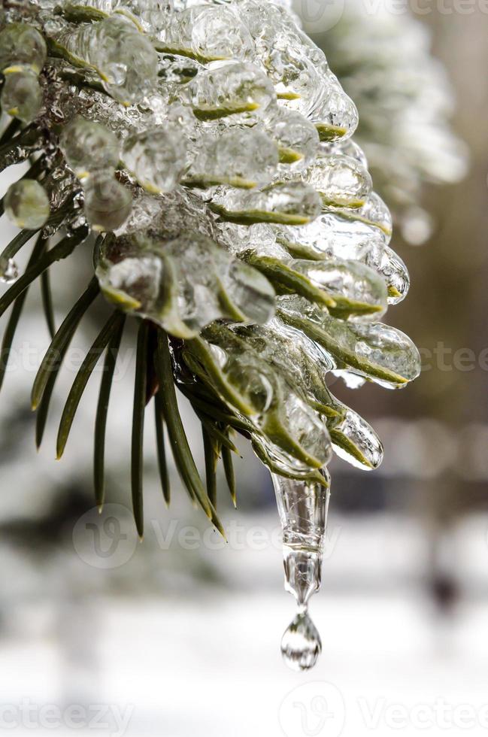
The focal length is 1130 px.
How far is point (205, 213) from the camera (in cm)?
9.0
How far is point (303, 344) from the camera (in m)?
0.09
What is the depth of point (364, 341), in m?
0.09
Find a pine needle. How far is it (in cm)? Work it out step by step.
Location: (138, 426)
Edges: (140, 537), (143, 320)
Size in pixels = √((143 − 140)² + (537 − 320)²) = 217 px
Real size ≈ 1.9 cm
Depth = focal length × real size ÷ size in pixels = 1130 × 1.9 ÷ 217 = 9.9 cm
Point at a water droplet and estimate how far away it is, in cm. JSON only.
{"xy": [301, 643], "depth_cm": 10.0}
